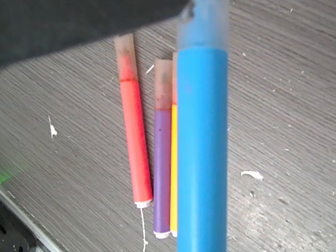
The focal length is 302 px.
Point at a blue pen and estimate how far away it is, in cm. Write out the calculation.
Pixel: (202, 168)
Edge pixels: (176, 148), (227, 148)
Size in the image = 227 − 176 = 51 px
Actual size ≈ 1.4 cm
Depth = focal length × actual size / size in the image = 302 × 1.4 / 51 = 8.3 cm
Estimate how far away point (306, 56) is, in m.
0.194
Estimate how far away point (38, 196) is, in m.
0.322
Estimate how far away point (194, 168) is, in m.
0.083
